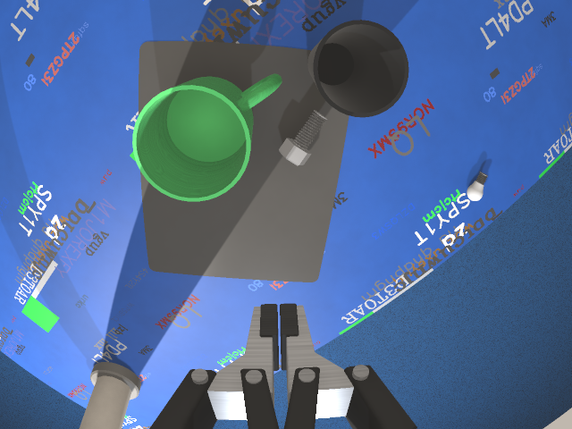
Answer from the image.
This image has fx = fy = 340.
**Please tell me whether the cup @ (359, 68) or the bulb @ (476, 188) is farther from the camera.**
bulb

**Which has the lower depth value, the spot at (524, 350) or the mug @ (197, 136)?**
mug @ (197, 136)

**How far away from the viewer does the bolt @ (302, 140) sit? Give it in cm.**
30.5

**90 centimeters — is the spot at (119, 291) closer than that to the camera?**
yes

**depth from camera for the spot at (395, 189)
Give it in cm.**
35.6

**Of the spot at (450, 83) and the spot at (164, 342), which is a longer way from the camera?**
spot at (164, 342)

**I'd like the distance from the camera to the spot at (179, 43). Give it in cm.**
27.1

**How far back from the lens is the spot at (4, 90)? Give it in cm.**
26.4

